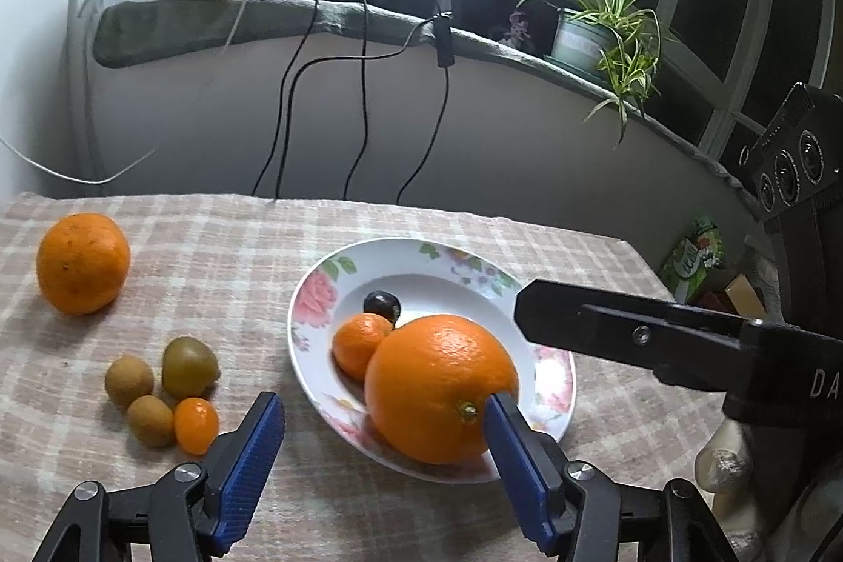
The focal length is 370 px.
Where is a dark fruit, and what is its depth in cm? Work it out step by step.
Pixel: (376, 299)
Endpoints: (365, 298), (401, 313)
Size in the image = sqrt((401 - 365)**2 + (313 - 298)**2) = 39 px
True size ~ 2.4 cm
Distance = focal length * true size / size in the image = 370 * 2.4 / 39 = 22.8 cm
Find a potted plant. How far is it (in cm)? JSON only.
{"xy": [605, 39], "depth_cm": 39.4}
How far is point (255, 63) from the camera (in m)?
0.355
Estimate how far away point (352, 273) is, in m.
0.245
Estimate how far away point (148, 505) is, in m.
0.064
